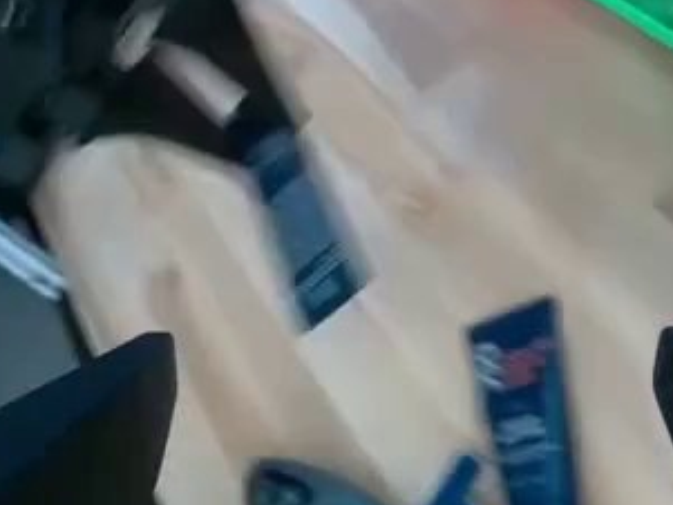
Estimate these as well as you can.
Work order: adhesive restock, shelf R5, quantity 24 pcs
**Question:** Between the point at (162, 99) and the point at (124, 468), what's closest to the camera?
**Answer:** The point at (124, 468).

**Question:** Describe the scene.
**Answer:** A blurry view looks down on a pale wooden surface with several dark blue items on it, including flat, tube-like ones with printed labels. Dark gripper fingers show at the left and right edges, and a bright green edge is visible in the top right corner. The upper left is dark and cluttered.

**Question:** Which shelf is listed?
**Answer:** Shelf R5

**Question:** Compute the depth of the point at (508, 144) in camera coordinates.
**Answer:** 348 mm.

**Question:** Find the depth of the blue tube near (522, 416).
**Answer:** 296 mm.

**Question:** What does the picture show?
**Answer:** It shows a blurry wooden surface with several dark blue items on it, seen from above between dark gripper fingers.

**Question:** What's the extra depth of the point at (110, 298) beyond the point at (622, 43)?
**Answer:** 214 mm.

